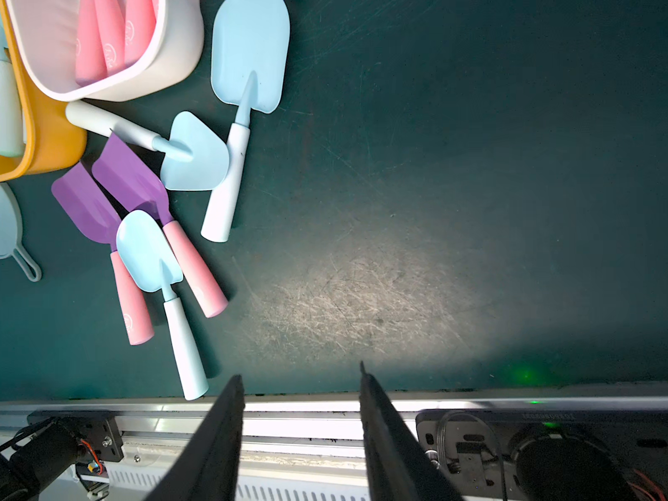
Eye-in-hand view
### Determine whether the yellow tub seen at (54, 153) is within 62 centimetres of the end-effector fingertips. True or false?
True

